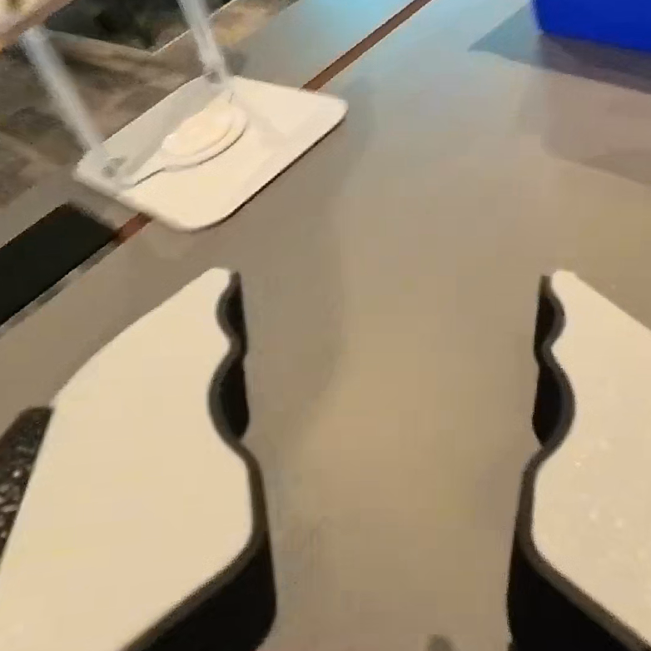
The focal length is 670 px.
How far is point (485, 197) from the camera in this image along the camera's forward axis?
1.335 feet

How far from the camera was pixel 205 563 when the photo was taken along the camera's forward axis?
0.237 feet

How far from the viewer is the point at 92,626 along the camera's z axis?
0.07m

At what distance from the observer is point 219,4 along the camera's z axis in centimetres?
293.0

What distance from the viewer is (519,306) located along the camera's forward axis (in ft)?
1.11

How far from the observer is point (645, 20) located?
42.8 centimetres

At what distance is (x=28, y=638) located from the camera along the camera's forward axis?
6.7 cm

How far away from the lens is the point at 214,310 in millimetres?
114

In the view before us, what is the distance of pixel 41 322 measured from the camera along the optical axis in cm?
48.3
